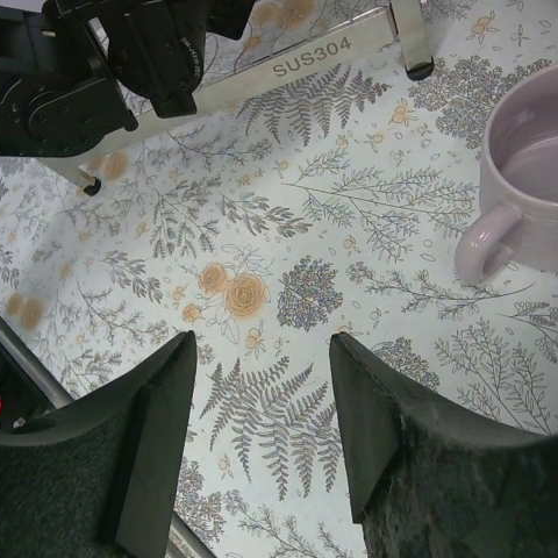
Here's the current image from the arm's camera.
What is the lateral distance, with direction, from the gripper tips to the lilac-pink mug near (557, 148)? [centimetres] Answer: 20.3 cm to the right
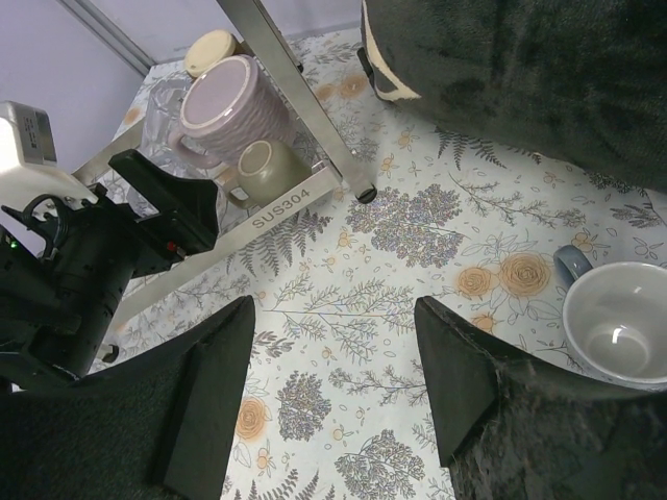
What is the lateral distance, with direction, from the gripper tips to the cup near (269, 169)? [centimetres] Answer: 6.2 cm to the left
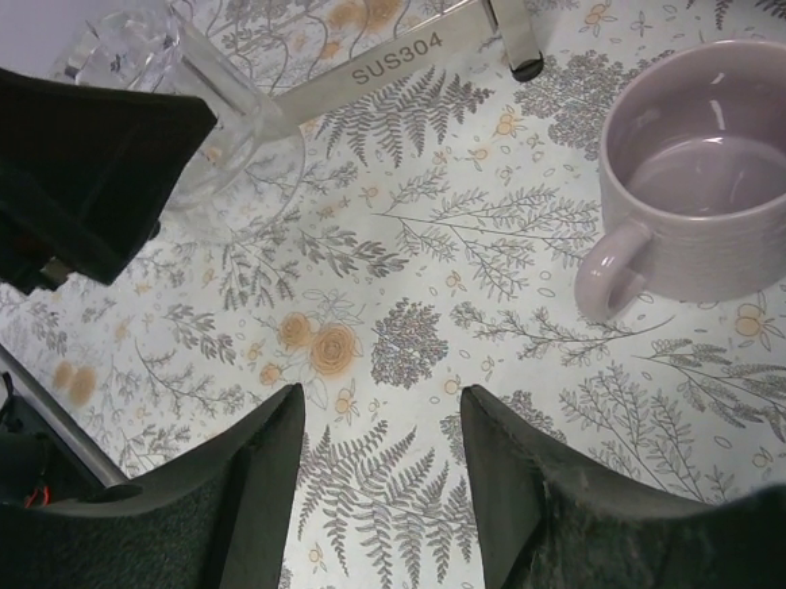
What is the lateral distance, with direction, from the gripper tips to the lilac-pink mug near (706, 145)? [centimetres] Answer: 17.8 cm to the right
